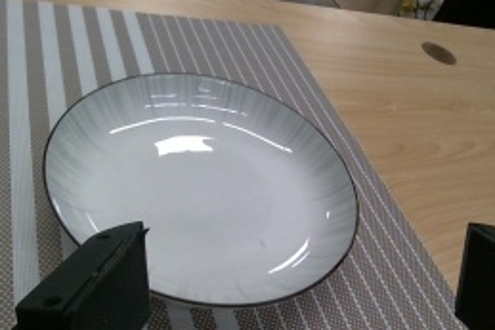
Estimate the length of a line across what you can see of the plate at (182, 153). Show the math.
True span: about 17.3 cm
Edges: (75, 103), (329, 270)
Span in pixels = sqrt((329 - 75)^2 + (270 - 103)^2) = 304 px
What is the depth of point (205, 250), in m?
0.240
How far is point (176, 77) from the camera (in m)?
0.282
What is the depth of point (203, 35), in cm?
38.5
